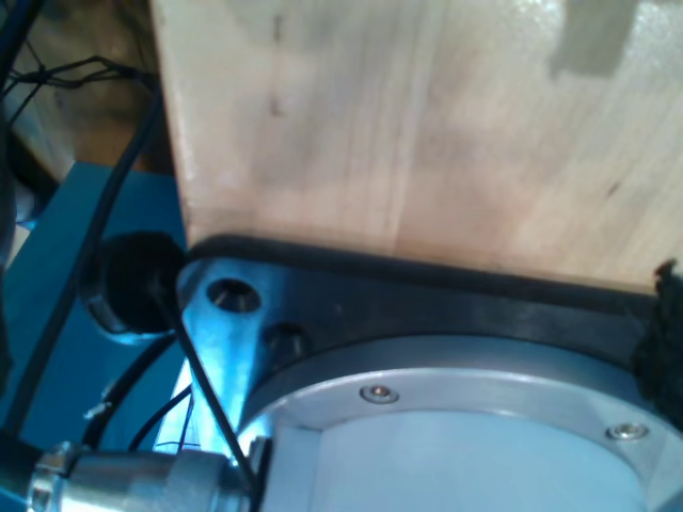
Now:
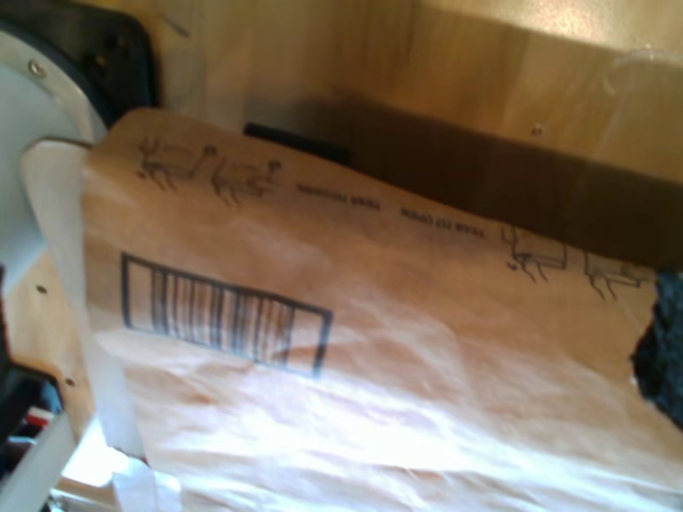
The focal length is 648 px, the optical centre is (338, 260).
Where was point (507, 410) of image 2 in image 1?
out of view
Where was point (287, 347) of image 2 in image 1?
out of view
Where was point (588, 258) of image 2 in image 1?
out of view
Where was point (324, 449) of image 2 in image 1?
out of view
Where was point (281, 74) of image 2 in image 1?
out of view
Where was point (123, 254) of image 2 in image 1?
out of view
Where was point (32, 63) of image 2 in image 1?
[619, 429]
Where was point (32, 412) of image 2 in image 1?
out of view
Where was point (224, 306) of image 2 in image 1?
out of view
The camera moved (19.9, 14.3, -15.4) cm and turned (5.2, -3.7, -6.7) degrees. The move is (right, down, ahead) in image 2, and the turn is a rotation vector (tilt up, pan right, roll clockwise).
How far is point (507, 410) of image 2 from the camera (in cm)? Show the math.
In image 1: out of view, so can't triangulate
Estimated depth ≈ 22.4 cm
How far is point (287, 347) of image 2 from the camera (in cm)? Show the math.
In image 1: out of view, so can't triangulate
Estimated depth ≈ 22.8 cm
